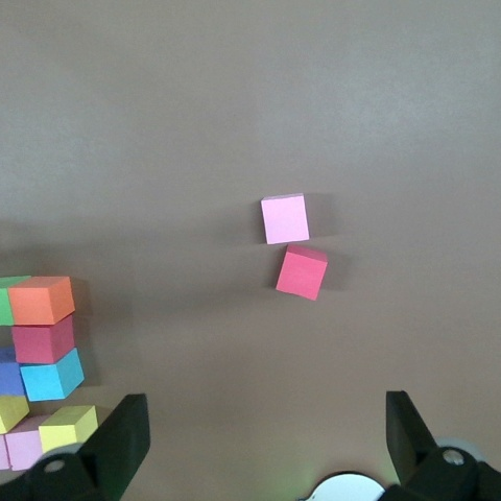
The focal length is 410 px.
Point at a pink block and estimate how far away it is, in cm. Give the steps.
Location: (305, 265)
Edges: (283, 266), (323, 277)
Span in the image = sqrt((323 - 283)^2 + (277 - 266)^2) = 41 px
Actual span: about 5.9 cm
Distance from the camera = focal length * actual span / span in the image = 410 * 5.9 / 41 = 59.0 cm
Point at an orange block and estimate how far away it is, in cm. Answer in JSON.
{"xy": [40, 300], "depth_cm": 59.8}
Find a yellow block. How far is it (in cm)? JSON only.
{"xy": [73, 423], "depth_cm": 65.1}
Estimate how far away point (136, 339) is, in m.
0.673
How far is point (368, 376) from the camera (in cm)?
67.1
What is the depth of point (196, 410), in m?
0.700
